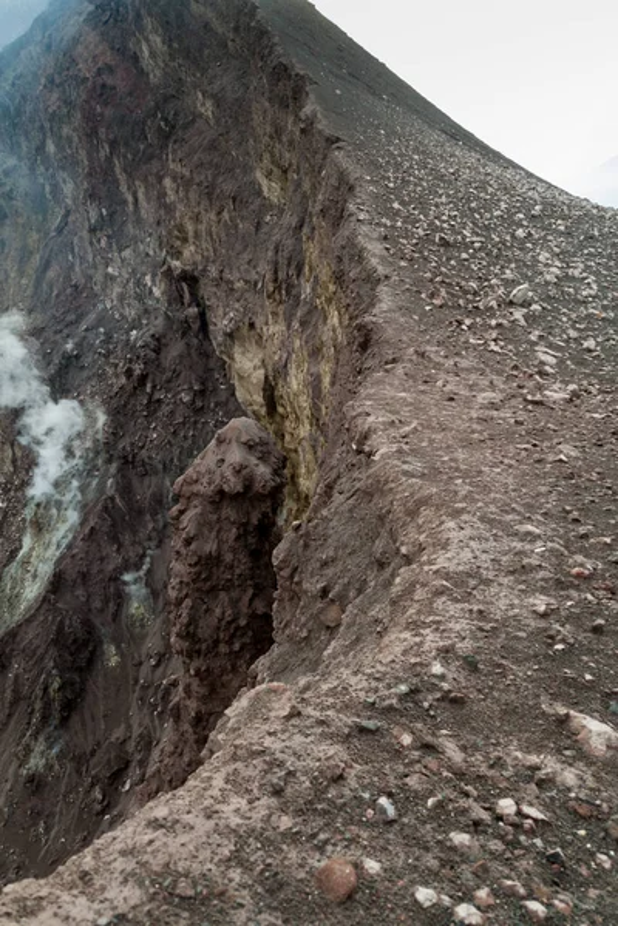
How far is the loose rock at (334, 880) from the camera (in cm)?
245.3
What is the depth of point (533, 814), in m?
2.684
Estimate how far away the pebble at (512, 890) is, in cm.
240.8
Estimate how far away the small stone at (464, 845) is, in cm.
257.2
